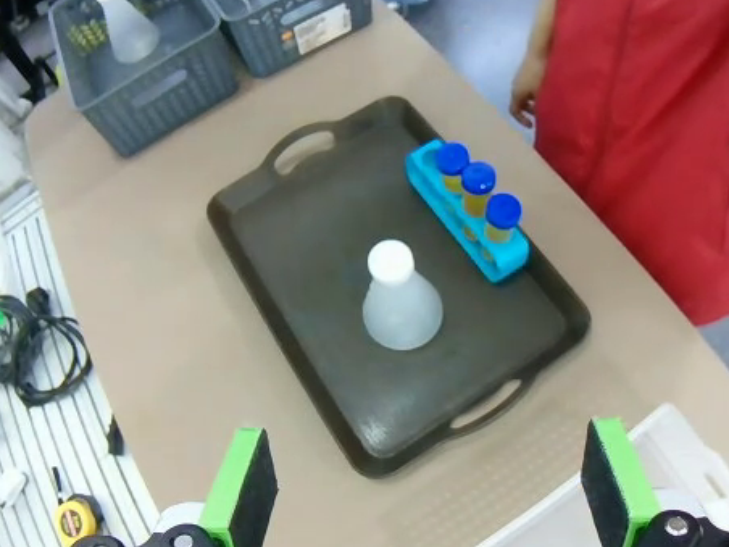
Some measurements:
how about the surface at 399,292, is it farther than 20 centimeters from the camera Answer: Yes.
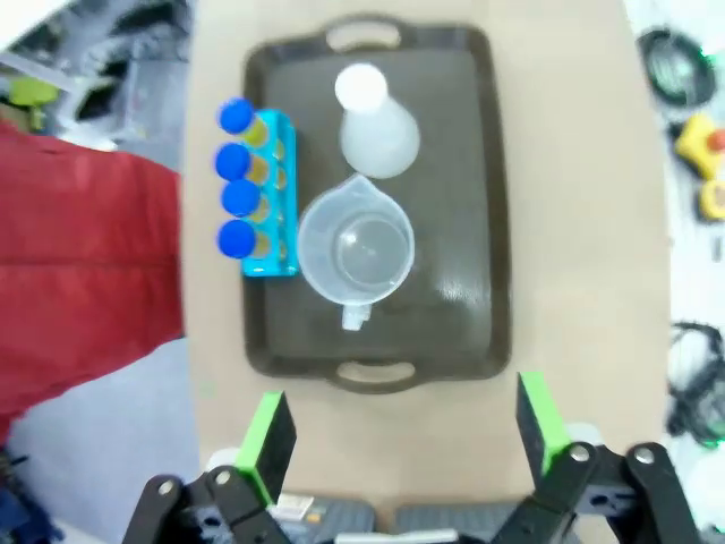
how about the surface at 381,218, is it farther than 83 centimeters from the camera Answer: No.
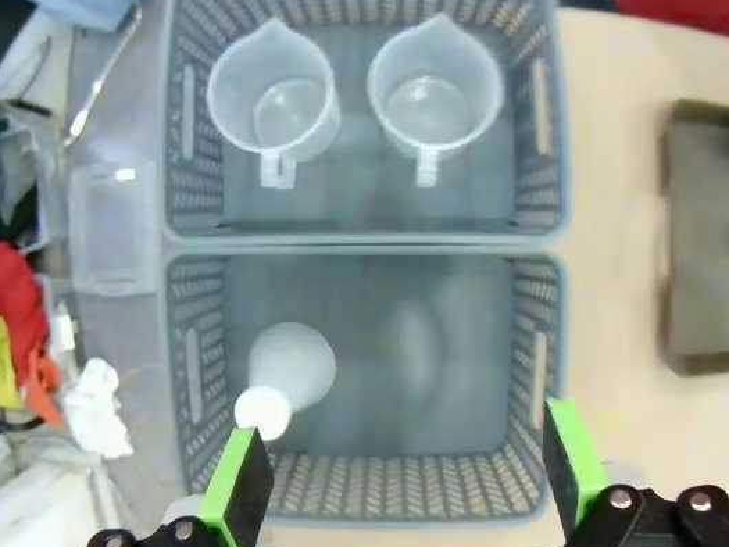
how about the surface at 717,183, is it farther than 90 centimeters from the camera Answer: No.
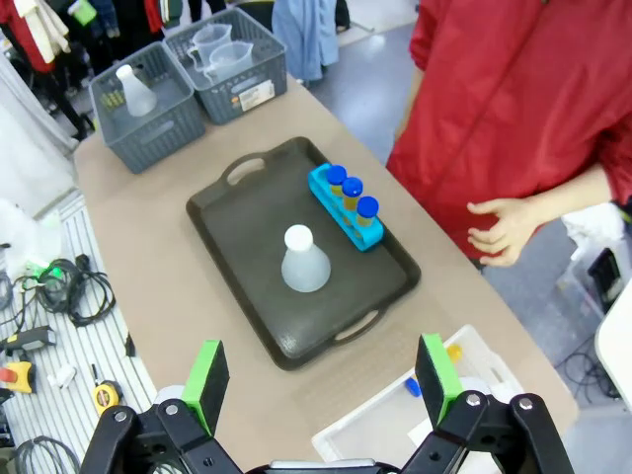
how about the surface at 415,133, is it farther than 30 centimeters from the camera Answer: Yes.
